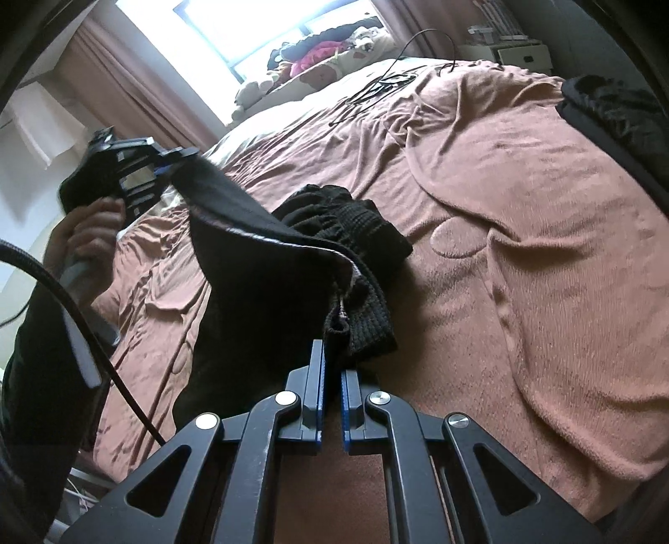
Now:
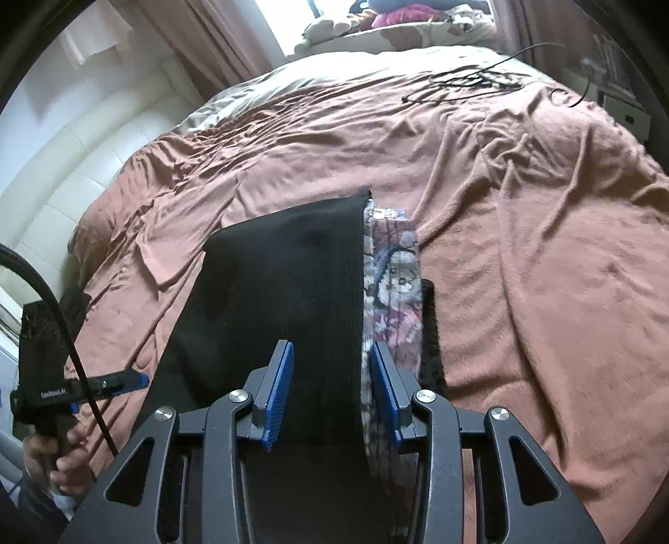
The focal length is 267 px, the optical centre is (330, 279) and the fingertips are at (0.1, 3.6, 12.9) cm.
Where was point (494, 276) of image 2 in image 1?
[412, 185]
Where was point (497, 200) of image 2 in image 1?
[405, 152]
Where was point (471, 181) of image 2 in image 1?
[384, 148]
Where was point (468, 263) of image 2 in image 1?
[394, 187]
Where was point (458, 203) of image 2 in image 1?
[379, 163]
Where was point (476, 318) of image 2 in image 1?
[408, 207]
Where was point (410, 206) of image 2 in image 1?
[350, 181]
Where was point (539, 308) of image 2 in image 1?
[448, 185]
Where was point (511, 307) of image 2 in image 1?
[428, 192]
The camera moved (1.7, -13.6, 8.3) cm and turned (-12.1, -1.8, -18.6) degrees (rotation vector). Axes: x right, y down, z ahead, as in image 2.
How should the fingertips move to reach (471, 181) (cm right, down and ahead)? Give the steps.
Same point in image 1: (384, 148)
Lens distortion: large, but it has little effect on this depth
With the camera's turn undone = (384, 148) rotated by (12.1, 1.8, 18.6) degrees = (455, 99)
Parallax in y = 99 - 181 = -82 px
Pixels from centre = 99 - 279 = -180 px
Depth = (focal length * move down - pixels from centre * move ahead) / parallax = (267 * (-13.6) - (-180) * 8.3) / (-82) = (-3631.2 - (-1494)) / (-82) = -2137.2 / (-82) = 26.1 cm
Right of the camera ~ 16.3 cm
Down from the camera ~ -11.3 cm
From the fingertips = (right, down, depth) - fingertips = (16.3, -11.3, 26.1) - (0.1, 3.6, 12.9) = (16.2, -14.9, 13.2) cm
If I closed now, would that point be between the fingertips? no
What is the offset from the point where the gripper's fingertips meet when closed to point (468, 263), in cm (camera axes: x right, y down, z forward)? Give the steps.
Same point in image 1: (394, 187)
Lens distortion: large, but it has little effect on this depth
With the camera's turn undone = (394, 187) rotated by (12.1, 1.8, 18.6) degrees = (448, 148)
Parallax in y = 148 - 263 = -115 px
Pixels from centre = 148 - 279 = -131 px
Depth = (focal length * move down - pixels from centre * move ahead) / parallax = (267 * (-13.6) - (-131) * 8.3) / (-115) = (-3631.2 - (-1087.3)) / (-115) = -2543.9 / (-115) = 22.1 cm
Right of the camera ~ 12.6 cm
Down from the camera ~ -1.5 cm
From the fingertips = (right, down, depth) - fingertips = (12.6, -1.5, 22.1) - (0.1, 3.6, 12.9) = (12.5, -5.1, 9.2) cm
If I closed now, would that point be between the fingertips? no
